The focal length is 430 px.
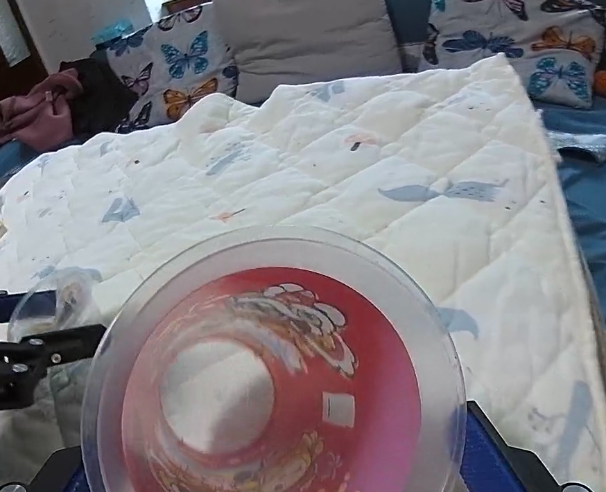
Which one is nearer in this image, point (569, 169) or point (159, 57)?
point (569, 169)

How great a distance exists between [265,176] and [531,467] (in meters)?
0.33

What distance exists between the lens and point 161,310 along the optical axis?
100 mm

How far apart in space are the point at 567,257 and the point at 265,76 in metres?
1.41

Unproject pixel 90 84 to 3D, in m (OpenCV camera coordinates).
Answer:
(-0.920, -0.731, 1.622)

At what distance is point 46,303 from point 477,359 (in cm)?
25.8

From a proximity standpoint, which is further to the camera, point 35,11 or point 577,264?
point 35,11

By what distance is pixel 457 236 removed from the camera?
0.860 feet

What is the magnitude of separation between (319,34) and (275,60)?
0.19 meters

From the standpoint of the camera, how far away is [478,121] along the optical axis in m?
0.35

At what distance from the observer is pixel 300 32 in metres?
1.34

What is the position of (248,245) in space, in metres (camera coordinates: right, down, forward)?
(-0.014, 0.000, 0.111)

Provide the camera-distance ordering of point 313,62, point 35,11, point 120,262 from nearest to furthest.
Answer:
1. point 120,262
2. point 313,62
3. point 35,11

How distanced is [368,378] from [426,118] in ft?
1.07

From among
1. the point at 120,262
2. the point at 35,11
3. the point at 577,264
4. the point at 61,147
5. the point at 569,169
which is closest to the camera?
the point at 577,264

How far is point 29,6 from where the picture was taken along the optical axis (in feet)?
5.48

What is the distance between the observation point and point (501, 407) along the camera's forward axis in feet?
0.56

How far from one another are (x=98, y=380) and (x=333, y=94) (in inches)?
16.73

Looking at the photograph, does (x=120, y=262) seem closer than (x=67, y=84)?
Yes

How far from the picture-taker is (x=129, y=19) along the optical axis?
1.70 metres

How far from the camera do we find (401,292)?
0.368ft

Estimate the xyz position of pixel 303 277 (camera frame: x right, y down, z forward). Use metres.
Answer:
(0.000, 0.009, 0.116)

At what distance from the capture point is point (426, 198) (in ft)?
0.98
